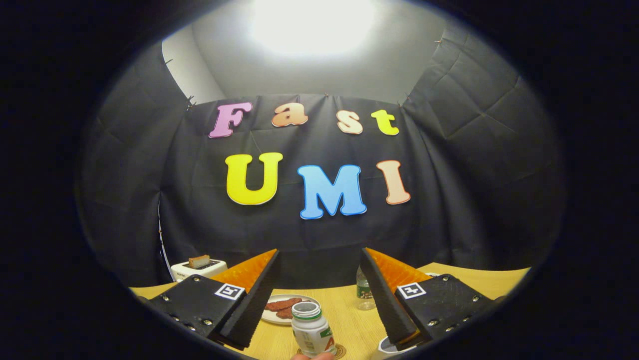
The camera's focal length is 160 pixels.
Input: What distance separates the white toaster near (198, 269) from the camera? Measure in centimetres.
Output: 29.0
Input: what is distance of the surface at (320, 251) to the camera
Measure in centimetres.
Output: 70.1
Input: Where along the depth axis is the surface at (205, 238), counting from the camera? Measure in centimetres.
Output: 62.9
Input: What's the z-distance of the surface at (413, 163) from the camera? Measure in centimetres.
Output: 86.3
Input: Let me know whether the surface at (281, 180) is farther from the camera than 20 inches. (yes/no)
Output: Yes.
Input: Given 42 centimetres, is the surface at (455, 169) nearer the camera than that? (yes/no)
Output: No.
